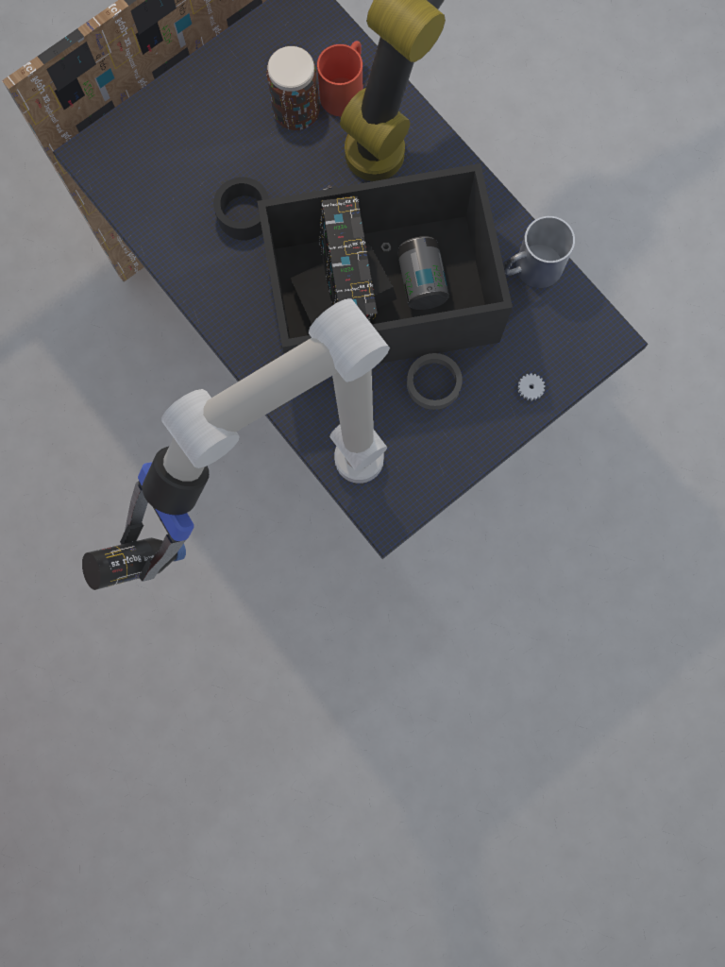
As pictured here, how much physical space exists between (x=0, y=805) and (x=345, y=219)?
1.495 m

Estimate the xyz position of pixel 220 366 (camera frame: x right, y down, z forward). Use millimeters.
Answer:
(-340, -279, 2477)

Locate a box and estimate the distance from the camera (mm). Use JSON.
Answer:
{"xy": [345, 255], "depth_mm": 1681}

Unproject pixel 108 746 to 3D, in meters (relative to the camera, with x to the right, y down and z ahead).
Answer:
(-0.566, 0.585, 2.300)

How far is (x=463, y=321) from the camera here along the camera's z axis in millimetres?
1707

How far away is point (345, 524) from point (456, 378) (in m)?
0.680

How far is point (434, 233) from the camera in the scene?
6.199 ft

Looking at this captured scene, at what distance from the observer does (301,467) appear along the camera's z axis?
2425 millimetres

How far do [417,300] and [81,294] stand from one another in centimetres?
106.5

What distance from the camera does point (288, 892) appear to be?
223.4 cm

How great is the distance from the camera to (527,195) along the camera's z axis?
2.561 m

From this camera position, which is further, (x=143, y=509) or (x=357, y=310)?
(x=143, y=509)

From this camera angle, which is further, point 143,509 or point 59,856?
point 59,856

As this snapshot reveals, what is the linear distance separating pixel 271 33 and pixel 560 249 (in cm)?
70.0

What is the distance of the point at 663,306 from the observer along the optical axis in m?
2.499

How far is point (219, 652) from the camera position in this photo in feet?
7.677

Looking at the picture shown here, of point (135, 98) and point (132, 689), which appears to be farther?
point (132, 689)

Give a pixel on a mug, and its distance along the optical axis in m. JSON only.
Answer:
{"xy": [339, 70], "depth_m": 1.930}

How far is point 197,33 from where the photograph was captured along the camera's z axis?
1.935 metres
